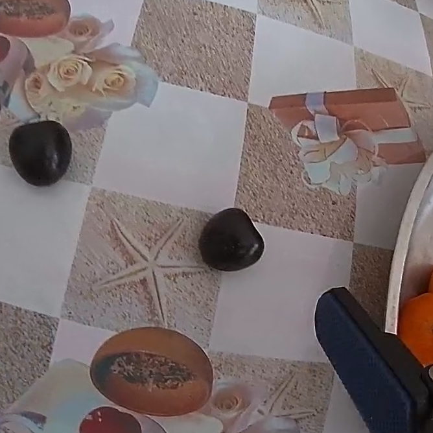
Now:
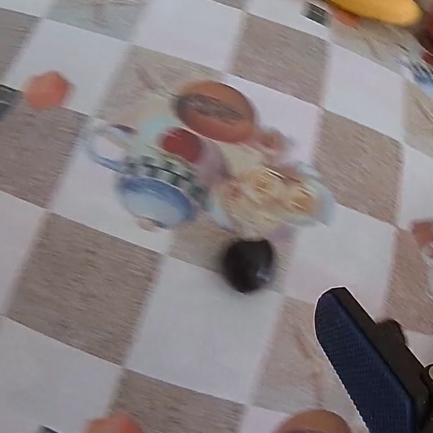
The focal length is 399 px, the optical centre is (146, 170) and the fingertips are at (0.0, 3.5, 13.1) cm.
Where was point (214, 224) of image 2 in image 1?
[15, 119]
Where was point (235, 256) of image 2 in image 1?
[19, 144]
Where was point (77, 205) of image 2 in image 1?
out of view
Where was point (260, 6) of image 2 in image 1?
out of view
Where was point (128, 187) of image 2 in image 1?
out of view
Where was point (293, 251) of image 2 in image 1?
[105, 138]
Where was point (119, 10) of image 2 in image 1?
out of view
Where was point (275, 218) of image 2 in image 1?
[81, 104]
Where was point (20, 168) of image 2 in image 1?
out of view
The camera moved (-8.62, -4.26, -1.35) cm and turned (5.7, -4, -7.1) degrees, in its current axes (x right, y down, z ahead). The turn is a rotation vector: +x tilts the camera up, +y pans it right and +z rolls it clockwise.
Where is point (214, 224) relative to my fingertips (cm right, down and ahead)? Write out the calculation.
Same point in image 1: (15, 119)
Lens distortion: small
Without the rotation = (15, 119) rotated by (-5.7, 4, 7.1) degrees = (51, 146)
Disparity in x = 51 - 214 = -163 px
Pixels from centre = 51 - 146 = -95 px
Depth = (focal length * move right - pixels from centre * move ahead) / disparity = (399 * (-8.62) - (-95) * (-1.35)) / (-163) = (-3439.38 - 128.25) / (-163) = -3567.63 / (-163) = 21.9 cm
Right of the camera = (x - centre x) * depth / focal length = (214 - 146) * 21.9 / 399 = 3.7 cm
Down from the camera = (y - centre y) * depth / focal length = (224 - 170) * 21.9 / 399 = 3.0 cm
From the fingertips = (right, down, depth) - fingertips = (3.7, 3.0, 21.9) - (0.0, 3.5, 13.1) = (3.7, -0.5, 8.8) cm
Is that point where the fingertips would close? no
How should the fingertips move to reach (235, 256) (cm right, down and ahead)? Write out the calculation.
Same point in image 1: (19, 144)
Lens distortion: small
Without the rotation = (19, 144) rotated by (-5.7, 4, 7.1) degrees = (51, 170)
Disparity in x = 51 - 235 = -184 px
Pixels from centre = 51 - 146 = -95 px
Depth = (focal length * move right - pixels from centre * move ahead) / disparity = (399 * (-8.62) - (-95) * (-1.35)) / (-184) = (-3439.38 - 128.25) / (-184) = -3567.63 / (-184) = 19.4 cm
Right of the camera ~ 4.5 cm
Down from the camera ~ 4.3 cm
From the fingertips = (right, down, depth) - fingertips = (4.5, 4.3, 19.4) - (0.0, 3.5, 13.1) = (4.5, 0.8, 6.3) cm
Is that point where the fingertips would close? no
